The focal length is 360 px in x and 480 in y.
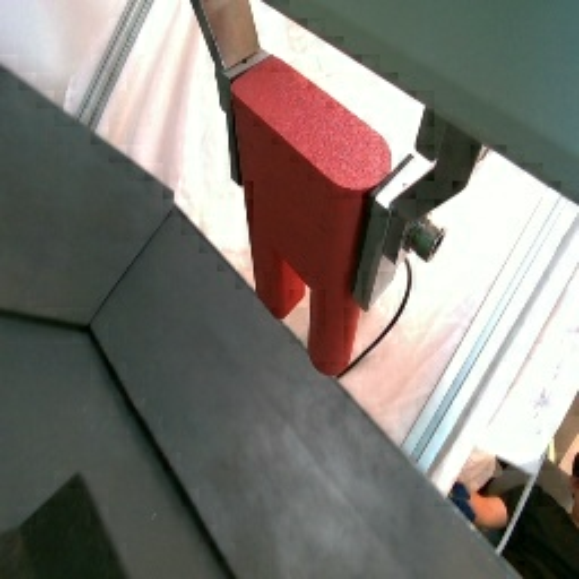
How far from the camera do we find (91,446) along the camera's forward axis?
1.077 ft

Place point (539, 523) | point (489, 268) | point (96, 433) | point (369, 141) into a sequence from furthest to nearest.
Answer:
point (539, 523) → point (489, 268) → point (96, 433) → point (369, 141)

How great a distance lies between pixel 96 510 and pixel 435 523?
12.59 inches

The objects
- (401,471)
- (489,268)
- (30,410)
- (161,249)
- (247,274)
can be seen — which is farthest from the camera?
(247,274)

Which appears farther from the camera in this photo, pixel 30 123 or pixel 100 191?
pixel 100 191

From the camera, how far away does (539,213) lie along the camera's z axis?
462mm

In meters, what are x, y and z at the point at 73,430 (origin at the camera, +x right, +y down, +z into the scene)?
(-0.196, 0.098, 0.328)

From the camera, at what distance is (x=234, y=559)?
12.80 inches

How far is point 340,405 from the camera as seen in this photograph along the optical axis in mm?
430

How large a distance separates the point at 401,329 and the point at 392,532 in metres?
0.226

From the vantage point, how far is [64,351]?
1.317 ft

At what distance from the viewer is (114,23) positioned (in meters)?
0.880

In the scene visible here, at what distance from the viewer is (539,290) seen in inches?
17.07

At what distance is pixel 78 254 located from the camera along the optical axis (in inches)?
17.56

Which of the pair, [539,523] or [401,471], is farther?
[539,523]

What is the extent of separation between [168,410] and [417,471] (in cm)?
28.5

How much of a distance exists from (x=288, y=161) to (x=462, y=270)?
462 mm

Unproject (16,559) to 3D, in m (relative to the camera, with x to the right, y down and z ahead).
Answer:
(-0.163, 0.123, 0.216)

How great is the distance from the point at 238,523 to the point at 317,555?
0.259 feet

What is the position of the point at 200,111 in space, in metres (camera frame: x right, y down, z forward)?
(-0.174, -0.285, 0.745)

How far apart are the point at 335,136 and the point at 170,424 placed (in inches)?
13.67

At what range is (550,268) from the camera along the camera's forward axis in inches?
17.16

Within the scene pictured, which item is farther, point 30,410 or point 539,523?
point 539,523
